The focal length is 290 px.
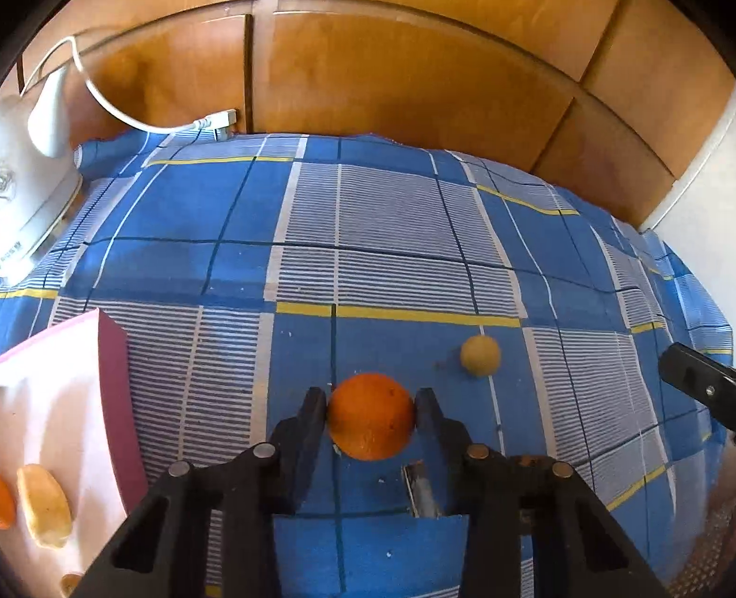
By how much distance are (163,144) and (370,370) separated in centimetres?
33.5

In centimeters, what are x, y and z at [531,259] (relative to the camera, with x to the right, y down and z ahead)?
(14.8, -3.8, 23.2)

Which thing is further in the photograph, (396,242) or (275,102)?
(275,102)

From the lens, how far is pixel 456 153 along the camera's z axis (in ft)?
1.040

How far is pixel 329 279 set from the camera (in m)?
0.176

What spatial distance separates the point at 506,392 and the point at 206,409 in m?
0.171

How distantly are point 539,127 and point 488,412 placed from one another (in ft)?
1.207

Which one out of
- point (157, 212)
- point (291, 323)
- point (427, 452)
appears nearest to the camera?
point (427, 452)

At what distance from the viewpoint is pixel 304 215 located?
0.663ft

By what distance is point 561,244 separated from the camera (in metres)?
0.261

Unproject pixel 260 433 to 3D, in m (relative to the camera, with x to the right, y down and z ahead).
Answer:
(-0.051, 0.063, 0.121)

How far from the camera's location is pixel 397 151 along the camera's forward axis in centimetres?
27.8

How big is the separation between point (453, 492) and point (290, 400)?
0.309ft

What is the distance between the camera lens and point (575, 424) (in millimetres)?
152

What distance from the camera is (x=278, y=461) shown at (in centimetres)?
7.2

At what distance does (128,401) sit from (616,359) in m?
0.368

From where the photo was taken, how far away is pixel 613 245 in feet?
1.029

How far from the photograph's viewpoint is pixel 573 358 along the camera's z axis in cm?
18.3

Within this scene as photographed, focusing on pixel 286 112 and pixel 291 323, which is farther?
pixel 286 112

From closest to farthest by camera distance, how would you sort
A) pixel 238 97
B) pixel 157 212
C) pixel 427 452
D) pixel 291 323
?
pixel 427 452 → pixel 291 323 → pixel 157 212 → pixel 238 97

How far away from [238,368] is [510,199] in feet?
0.996

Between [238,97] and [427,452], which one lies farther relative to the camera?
[238,97]

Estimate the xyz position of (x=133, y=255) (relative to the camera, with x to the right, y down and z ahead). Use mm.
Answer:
(-163, -34, 152)
